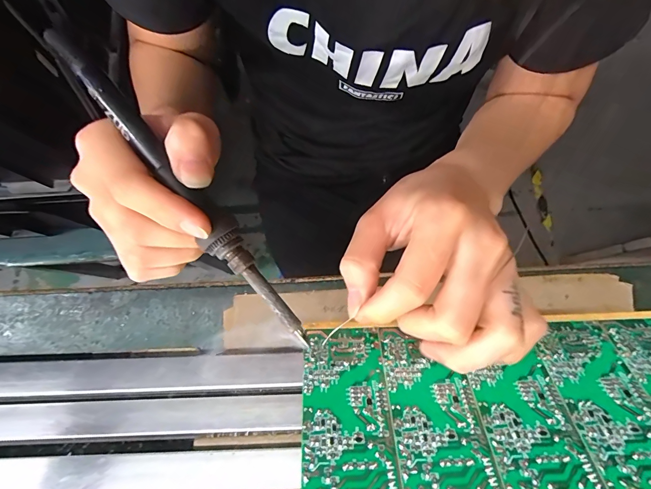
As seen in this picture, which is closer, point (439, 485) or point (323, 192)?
point (439, 485)

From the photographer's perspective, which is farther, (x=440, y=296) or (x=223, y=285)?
(x=223, y=285)

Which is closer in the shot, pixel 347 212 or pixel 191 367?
pixel 191 367

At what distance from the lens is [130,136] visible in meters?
0.173

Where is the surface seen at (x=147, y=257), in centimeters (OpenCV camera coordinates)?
(-9.6, 0.7, 18.6)

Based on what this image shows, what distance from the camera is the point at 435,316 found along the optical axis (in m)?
0.160

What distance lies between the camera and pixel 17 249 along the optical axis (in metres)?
0.654

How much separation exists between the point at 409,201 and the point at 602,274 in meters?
0.263

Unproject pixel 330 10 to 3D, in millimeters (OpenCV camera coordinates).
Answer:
(4, -174, 257)

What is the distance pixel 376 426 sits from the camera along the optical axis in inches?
6.53

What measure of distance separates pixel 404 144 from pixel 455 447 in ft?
1.170

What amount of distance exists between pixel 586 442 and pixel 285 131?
41.4cm

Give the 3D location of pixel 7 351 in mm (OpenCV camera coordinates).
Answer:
(-288, 97, 312)

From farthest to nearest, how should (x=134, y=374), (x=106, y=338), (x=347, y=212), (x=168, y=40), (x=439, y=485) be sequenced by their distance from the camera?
(x=347, y=212) → (x=168, y=40) → (x=106, y=338) → (x=134, y=374) → (x=439, y=485)

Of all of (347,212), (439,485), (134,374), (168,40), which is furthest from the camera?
(347,212)

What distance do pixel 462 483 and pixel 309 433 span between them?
0.070 meters

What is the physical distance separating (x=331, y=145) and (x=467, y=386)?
13.48 inches

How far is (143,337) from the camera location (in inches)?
12.46

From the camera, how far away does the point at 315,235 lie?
531 millimetres

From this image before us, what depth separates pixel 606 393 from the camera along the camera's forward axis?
0.176 meters

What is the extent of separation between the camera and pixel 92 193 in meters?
0.184

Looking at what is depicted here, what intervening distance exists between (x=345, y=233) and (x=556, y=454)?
1.291 feet

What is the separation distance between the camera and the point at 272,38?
312 mm
